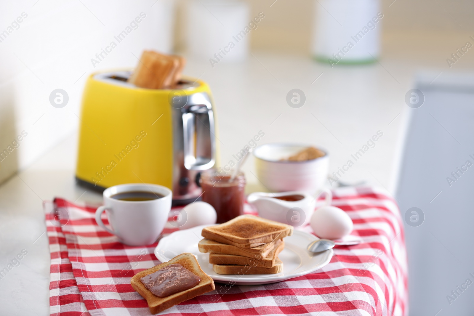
Measured end to end, the toasted bread slice located at (247, 231) is approximately 0.119 meters.
Based on the photo, the length of the blurred white container located at (290, 169) is estimated at 0.119 meters.
A ruler laid along the white plate located at (288, 256) would read about 0.231 meters.
The span of the white gravy boat located at (286, 206) along its longest direction is 0.122 meters.
